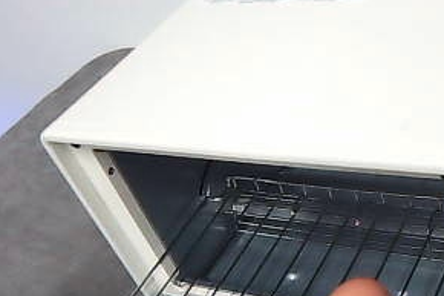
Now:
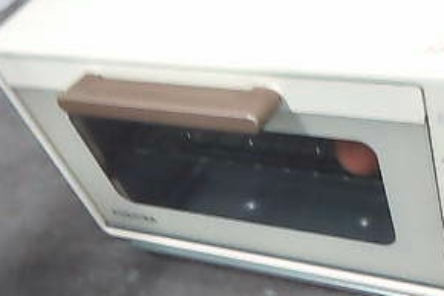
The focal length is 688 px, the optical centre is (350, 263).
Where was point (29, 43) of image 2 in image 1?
[90, 130]
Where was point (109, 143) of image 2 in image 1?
[160, 218]
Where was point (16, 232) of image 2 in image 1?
out of view
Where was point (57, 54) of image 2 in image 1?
[114, 145]
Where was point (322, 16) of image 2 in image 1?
[361, 109]
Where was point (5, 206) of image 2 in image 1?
[57, 279]
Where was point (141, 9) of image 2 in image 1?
[192, 103]
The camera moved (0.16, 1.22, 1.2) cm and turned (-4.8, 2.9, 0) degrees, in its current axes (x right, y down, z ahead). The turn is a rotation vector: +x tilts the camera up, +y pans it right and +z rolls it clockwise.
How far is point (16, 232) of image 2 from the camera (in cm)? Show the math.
In image 1: out of view, so can't triangulate
Estimated depth ~ 63.3 cm
